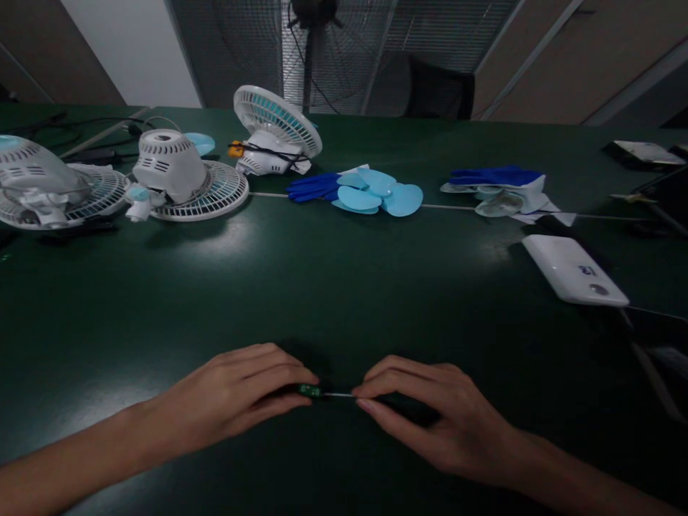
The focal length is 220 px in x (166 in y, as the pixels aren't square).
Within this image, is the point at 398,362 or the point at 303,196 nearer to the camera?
the point at 398,362

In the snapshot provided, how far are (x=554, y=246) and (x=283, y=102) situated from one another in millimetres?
555

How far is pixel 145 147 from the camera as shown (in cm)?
26.9

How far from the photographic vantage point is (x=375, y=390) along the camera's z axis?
22.0cm

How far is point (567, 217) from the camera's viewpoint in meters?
0.534

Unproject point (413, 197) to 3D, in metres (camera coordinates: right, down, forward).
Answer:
(0.133, -0.160, 0.475)

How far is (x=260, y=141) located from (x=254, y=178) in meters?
0.102

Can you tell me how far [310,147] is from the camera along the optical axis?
0.456m

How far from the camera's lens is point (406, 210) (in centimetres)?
45.9

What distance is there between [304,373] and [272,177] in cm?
50.5

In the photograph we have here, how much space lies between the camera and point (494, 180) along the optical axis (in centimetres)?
52.8

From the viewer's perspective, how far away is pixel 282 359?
0.681 ft

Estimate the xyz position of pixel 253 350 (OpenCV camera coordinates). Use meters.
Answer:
(-0.090, 0.121, 0.213)

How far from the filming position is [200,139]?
51.3cm

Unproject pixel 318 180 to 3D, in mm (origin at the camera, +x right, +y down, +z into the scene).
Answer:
(-57, -232, 488)

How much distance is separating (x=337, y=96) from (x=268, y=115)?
1.269 meters

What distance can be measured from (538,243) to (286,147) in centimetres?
51.4

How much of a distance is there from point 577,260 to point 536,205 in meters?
0.185

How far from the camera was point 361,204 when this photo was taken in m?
0.434
